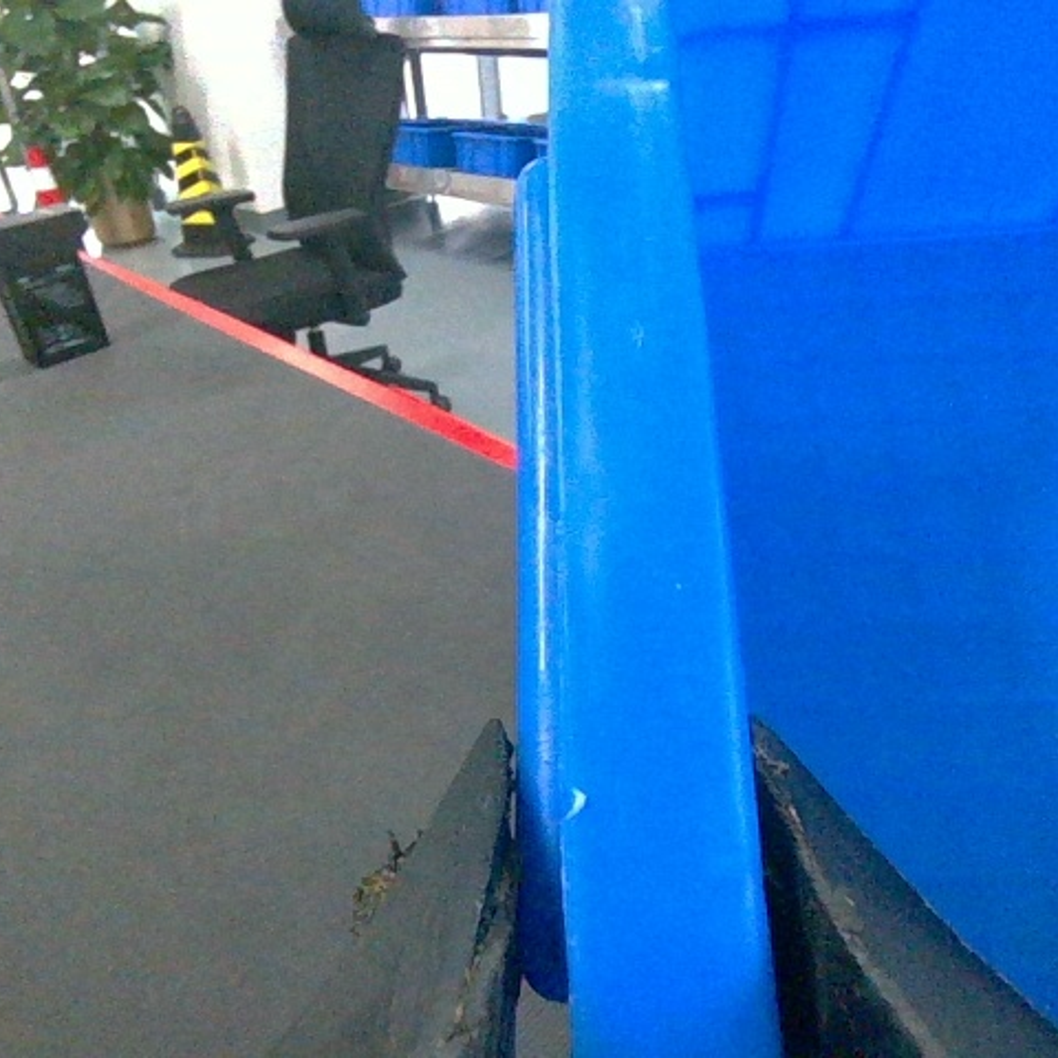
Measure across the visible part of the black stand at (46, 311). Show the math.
True size ≈ 14.4 cm
Endpoints: (23, 217), (59, 363)
Size in pixels = √((59 − 23)² + (363 − 217)²) = 150 px
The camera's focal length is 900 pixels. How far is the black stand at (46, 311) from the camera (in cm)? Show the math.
Distance from the camera = focal length × true size ÷ size in pixels = 900 × 14.4 ÷ 150 = 86.4 cm
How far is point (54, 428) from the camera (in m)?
0.814
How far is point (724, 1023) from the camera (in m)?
0.064
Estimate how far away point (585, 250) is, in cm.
9.5
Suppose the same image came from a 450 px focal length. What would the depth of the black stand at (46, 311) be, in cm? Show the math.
Distance from the camera = focal length × true size ÷ size in pixels = 450 × 14.4 ÷ 150 = 43.2 cm
